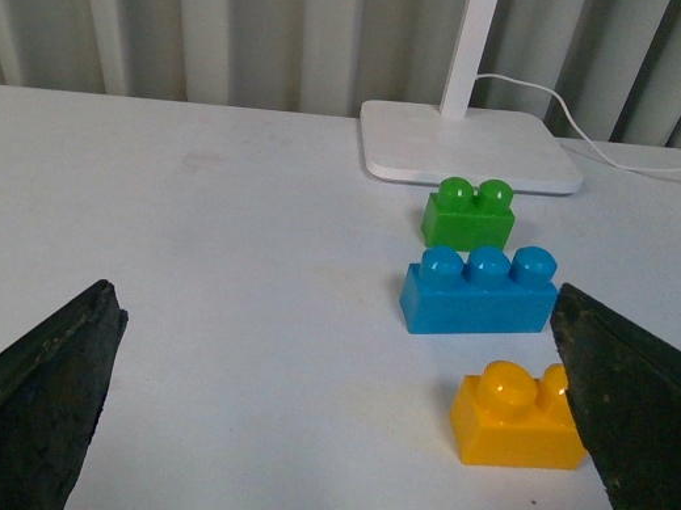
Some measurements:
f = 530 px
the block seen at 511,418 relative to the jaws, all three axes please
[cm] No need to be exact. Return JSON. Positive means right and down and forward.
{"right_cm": 10, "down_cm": 15, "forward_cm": 9}
